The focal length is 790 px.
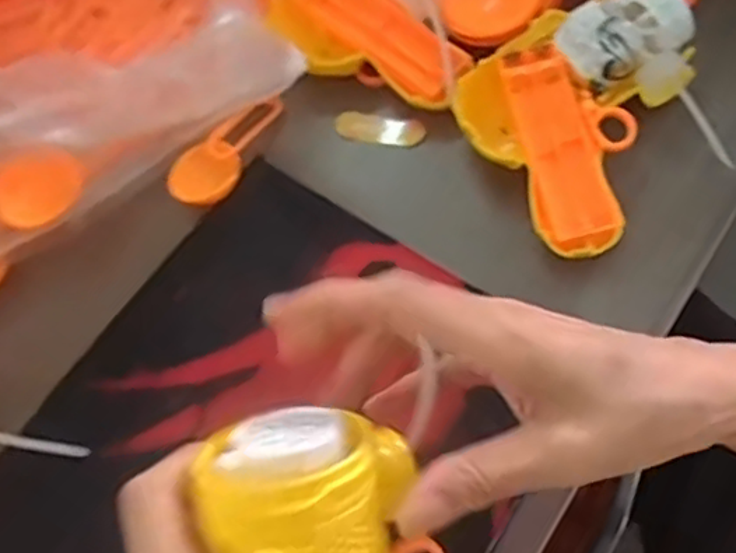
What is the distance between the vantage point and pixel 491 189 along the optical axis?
431mm

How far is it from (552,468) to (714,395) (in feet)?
0.206

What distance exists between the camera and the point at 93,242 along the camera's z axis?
1.579 ft

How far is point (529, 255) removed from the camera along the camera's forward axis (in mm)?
424

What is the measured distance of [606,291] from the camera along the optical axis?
0.414 m

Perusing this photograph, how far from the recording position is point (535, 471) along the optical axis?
9.78 inches

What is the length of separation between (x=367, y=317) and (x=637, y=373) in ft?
0.301

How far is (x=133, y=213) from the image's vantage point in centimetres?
48.1

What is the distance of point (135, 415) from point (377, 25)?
0.816 ft

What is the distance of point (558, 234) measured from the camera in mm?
395

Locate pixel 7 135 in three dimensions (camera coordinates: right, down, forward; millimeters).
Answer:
(-160, -65, 403)

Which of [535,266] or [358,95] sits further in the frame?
[358,95]

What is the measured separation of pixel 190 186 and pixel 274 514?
252 millimetres

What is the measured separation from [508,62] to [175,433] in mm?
259

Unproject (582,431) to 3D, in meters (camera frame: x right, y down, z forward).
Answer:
(0.070, 0.050, 0.248)

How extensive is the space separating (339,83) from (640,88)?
0.177 m

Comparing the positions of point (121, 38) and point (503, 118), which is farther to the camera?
point (121, 38)

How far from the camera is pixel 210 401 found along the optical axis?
425mm

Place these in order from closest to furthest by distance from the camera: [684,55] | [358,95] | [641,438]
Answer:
[641,438], [684,55], [358,95]

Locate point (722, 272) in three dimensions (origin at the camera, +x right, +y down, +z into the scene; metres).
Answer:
(0.340, -0.004, 0.712)

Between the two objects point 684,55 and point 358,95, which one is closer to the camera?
point 684,55

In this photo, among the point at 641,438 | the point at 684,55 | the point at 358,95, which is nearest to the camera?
the point at 641,438

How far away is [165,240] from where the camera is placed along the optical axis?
1.540 ft
